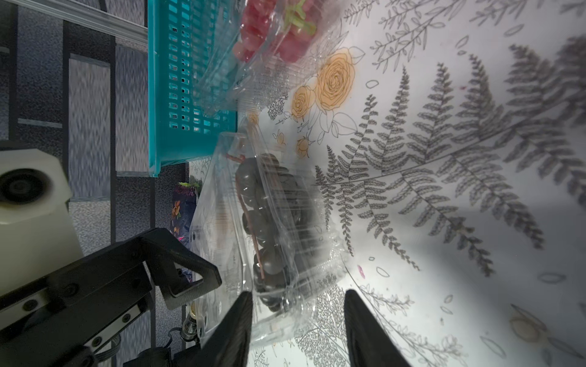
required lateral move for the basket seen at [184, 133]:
left
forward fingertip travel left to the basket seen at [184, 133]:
19.3 centimetres
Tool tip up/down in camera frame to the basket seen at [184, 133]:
up
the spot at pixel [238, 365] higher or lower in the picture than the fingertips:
lower
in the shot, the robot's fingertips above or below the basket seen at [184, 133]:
below
